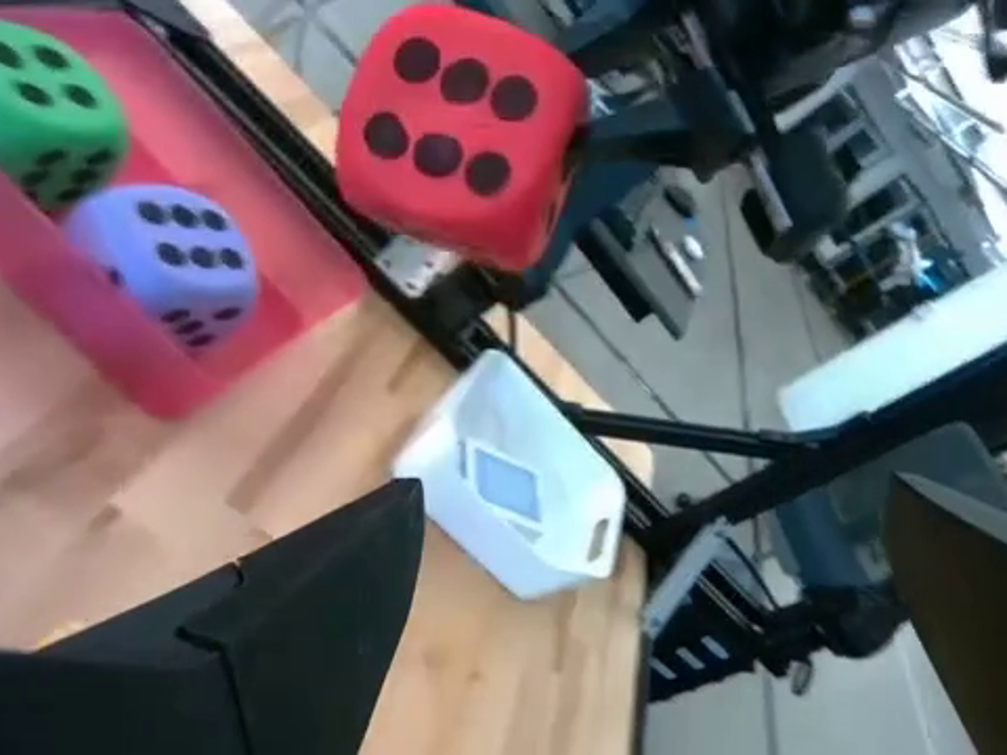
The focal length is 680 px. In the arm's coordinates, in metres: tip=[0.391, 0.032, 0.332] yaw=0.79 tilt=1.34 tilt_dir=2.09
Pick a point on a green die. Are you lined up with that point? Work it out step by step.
Green die: at (26, 105)
Going straight down, the gripper lands: below the picture
Gap right in the picture ≈ -0.186 m
Gap up in the picture ≈ 0.301 m
Picture right, in the arm's axes = (cos(yaw), sin(yaw)) = (cos(0.79), sin(0.79)) = (0.704, 0.710)
Picture up, in the arm's axes = (-sin(yaw), cos(yaw)) = (-0.710, 0.704)
Move = gap right × picture right + gap up × picture up = -0.186 × (0.704, 0.710) + 0.301 × (-0.710, 0.704) = (-0.345, 0.080) m
Goal = tip + move = (0.391, 0.032) + (-0.345, 0.080) = (0.046, 0.112) m
Length of the move = √((-0.345)² + 0.080²) = 0.354 m
Lined up (within 0.02 m)? 0.354 ≥ 0.02, so no
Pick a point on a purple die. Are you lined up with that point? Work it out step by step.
Purple die: at (173, 252)
Going straight down, the gripper lands: below the picture
Gap right in the picture ≈ -0.089 m
Gap up in the picture ≈ 0.275 m
Picture right, in the arm's axes = (cos(yaw), sin(yaw)) = (cos(0.79), sin(0.79)) = (0.704, 0.710)
Picture up, in the arm's axes = (-sin(yaw), cos(yaw)) = (-0.710, 0.704)
Move = gap right × picture right + gap up × picture up = -0.089 × (0.704, 0.710) + 0.275 × (-0.710, 0.704) = (-0.258, 0.130) m
Goal = tip + move = (0.391, 0.032) + (-0.258, 0.130) = (0.133, 0.162) m
Length of the move = √((-0.258)² + 0.130²) = 0.289 m
Lined up (within 0.02 m)? 0.289 ≥ 0.02, so no
